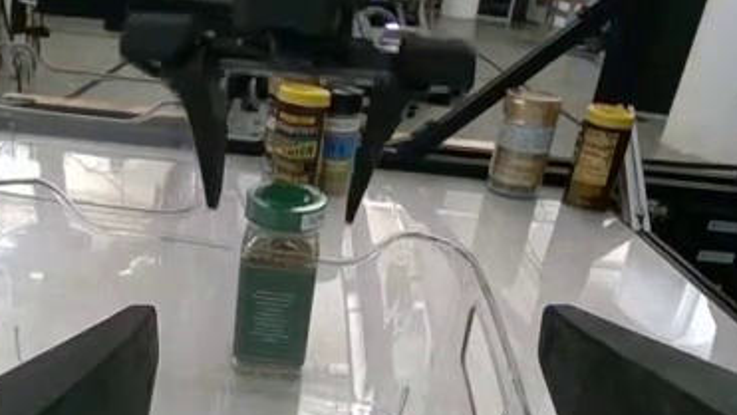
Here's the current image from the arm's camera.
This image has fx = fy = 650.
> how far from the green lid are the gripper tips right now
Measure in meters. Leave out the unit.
0.238
